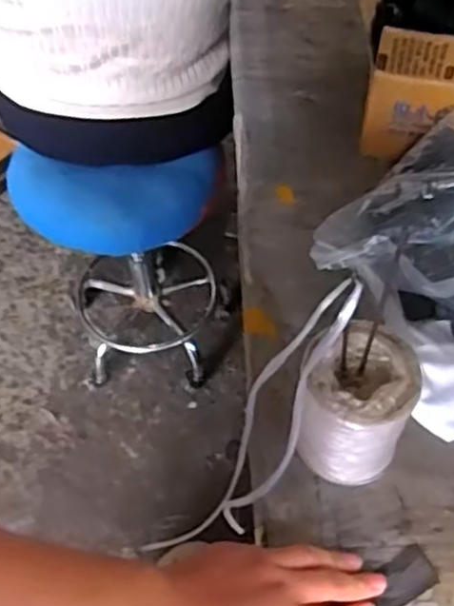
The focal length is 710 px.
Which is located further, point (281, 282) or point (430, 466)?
point (281, 282)

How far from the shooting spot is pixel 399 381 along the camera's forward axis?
1.489ft

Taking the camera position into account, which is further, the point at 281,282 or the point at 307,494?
the point at 281,282

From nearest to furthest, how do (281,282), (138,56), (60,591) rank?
1. (60,591)
2. (281,282)
3. (138,56)

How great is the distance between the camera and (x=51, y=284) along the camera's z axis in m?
1.617

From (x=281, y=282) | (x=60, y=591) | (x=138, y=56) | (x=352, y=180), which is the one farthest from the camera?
(x=138, y=56)

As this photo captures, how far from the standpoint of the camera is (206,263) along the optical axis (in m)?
1.482

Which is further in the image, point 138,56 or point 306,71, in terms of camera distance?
point 138,56

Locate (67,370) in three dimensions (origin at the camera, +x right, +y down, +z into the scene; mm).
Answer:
(-334, 143, 1509)

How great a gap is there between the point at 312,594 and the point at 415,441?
16.1 cm

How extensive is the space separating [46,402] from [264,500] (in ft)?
3.350

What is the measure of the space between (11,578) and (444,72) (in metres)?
0.517

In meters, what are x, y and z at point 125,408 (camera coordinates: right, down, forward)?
(-0.206, 0.216, 1.459)

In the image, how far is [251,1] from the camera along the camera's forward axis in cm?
87.9

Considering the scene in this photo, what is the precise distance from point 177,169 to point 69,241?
0.644 ft

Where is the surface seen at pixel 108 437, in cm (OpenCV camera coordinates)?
(-23.4, 26.8, 142.7)

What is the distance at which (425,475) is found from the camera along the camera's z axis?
0.537 meters

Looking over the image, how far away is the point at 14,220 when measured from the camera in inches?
67.67

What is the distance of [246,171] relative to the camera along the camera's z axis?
72.6 centimetres

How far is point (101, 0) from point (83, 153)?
0.300 m

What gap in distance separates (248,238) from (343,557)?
0.305 metres

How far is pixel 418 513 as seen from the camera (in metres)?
0.514

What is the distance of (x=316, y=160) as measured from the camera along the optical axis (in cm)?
72.5
